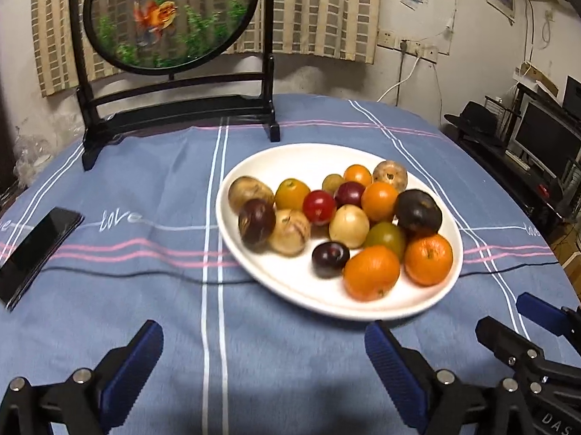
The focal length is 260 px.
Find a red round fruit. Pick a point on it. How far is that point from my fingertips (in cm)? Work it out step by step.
Where the fingertips would meet: at (262, 316), depth ~ 13.1 cm
Red round fruit: at (318, 208), depth ~ 21.6 cm
Ahead = object depth - fingertip depth = 21.6 - 13.1 = 8.5 cm
Right of the fingertips ~ 4.7 cm
Down from the fingertips ~ -6.8 cm
Straight-line distance = sqrt(ahead**2 + right**2 + down**2) = sqrt(8.5**2 + 4.7**2 + (-6.8)**2) = 11.9 cm
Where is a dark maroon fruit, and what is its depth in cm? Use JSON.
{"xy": [257, 224], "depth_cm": 20.4}
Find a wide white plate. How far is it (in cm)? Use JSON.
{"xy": [289, 276], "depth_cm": 21.5}
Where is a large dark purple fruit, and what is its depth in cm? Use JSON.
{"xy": [418, 212], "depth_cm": 17.6}
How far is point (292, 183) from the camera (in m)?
0.235
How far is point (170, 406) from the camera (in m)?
0.146
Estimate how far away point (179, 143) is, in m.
0.399
